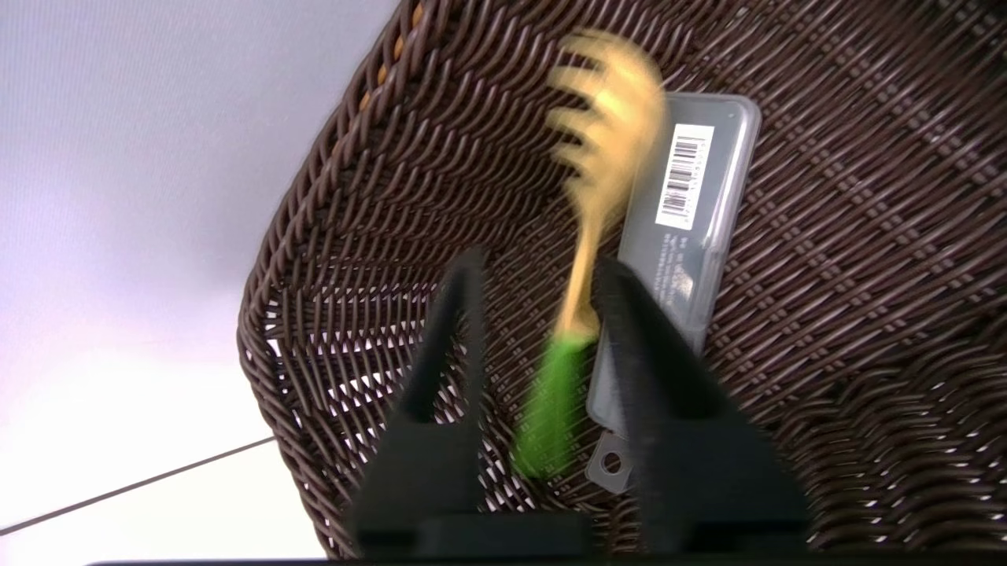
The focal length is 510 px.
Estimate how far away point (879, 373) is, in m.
0.16
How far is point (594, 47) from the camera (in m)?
0.16
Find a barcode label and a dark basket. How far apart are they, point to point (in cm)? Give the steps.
Barcode label: pixel (694, 136), depth ≈ 16.9 cm
Dark basket: pixel (858, 343), depth ≈ 16.2 cm
Gap in the image plane ≈ 8.5 cm
Depth gap = 16.9 - 16.2 = 0.7 cm
Straight-line distance = sqrt(gap in the image plane^2 + depth gap^2) = sqrt(8.5^2 + 0.7^2) = 8.5 cm
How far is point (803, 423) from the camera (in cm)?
16.7
